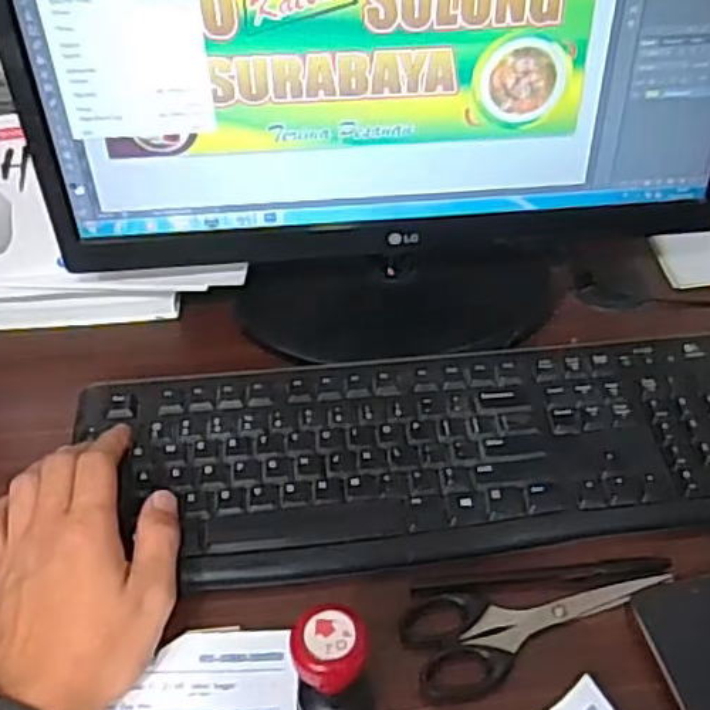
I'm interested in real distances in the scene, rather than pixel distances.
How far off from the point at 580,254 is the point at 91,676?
17.94 inches

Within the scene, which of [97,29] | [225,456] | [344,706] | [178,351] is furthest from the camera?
[178,351]

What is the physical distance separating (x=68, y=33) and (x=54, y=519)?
0.842ft

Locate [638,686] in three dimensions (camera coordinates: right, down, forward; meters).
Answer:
(0.144, 0.169, 0.420)

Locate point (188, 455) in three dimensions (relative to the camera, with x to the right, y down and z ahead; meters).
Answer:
(-0.101, 0.061, 0.515)

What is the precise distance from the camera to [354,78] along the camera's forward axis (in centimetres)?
49.2

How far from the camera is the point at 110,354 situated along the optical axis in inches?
24.53

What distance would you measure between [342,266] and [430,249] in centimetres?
6.9

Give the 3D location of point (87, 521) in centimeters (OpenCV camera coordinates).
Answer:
(-13.5, 8.4, 42.9)

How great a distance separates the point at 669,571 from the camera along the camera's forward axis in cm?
47.0

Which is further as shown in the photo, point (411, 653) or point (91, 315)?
point (91, 315)

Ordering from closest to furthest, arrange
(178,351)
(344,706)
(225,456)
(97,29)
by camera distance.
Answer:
1. (344,706)
2. (97,29)
3. (225,456)
4. (178,351)

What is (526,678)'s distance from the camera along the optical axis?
1.399 ft

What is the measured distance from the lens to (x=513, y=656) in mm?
434

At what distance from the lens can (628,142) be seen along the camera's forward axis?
0.529 m

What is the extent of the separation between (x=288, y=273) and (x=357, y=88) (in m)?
0.181

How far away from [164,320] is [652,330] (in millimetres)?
364

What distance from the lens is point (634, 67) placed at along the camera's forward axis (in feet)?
1.640

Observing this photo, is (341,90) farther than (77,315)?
No

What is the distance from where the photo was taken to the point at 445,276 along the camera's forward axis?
0.645m

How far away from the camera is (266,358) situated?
607mm

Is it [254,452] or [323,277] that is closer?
[254,452]

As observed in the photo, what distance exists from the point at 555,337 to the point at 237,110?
0.275m
